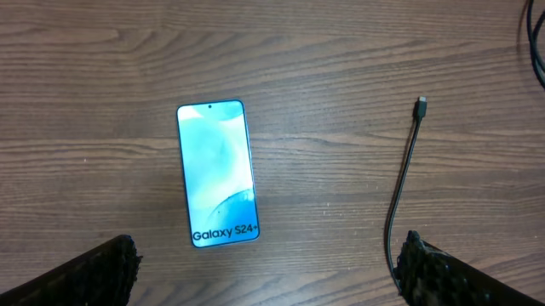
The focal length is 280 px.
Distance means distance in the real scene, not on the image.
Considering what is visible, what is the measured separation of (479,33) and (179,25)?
390 millimetres

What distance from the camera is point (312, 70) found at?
334 millimetres

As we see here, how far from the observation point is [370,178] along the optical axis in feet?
1.104

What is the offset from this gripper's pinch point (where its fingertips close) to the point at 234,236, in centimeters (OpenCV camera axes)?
(-4.1, 5.7, 20.8)

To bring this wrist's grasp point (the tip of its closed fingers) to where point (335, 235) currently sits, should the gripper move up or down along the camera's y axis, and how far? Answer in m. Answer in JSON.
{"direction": "down", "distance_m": 0.063}

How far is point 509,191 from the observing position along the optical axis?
0.361m

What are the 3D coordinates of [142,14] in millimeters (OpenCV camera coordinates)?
(-148, -159, 312)

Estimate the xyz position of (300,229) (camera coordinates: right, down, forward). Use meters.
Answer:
(0.031, 0.089, 0.322)

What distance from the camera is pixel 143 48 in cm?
31.0

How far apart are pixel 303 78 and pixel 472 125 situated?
232mm

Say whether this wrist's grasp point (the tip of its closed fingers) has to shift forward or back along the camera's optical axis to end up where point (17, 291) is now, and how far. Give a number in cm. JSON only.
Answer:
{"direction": "back", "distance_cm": 3.7}

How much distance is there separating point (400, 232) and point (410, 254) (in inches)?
10.79

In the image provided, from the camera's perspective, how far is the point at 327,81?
1.102 feet

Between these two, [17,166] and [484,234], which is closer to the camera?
[17,166]

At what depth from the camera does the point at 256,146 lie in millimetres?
320

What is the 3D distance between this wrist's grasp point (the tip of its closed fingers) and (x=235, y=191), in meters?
0.214

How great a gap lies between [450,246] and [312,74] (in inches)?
10.92

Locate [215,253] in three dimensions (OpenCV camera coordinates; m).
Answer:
(-0.064, 0.112, 0.308)

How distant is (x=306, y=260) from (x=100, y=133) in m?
0.272

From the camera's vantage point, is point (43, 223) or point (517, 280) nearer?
point (43, 223)

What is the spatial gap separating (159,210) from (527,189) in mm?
468

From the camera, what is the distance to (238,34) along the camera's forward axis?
325 mm

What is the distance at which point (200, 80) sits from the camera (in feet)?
1.037

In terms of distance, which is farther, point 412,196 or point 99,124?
point 412,196

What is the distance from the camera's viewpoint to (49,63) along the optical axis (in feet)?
0.971
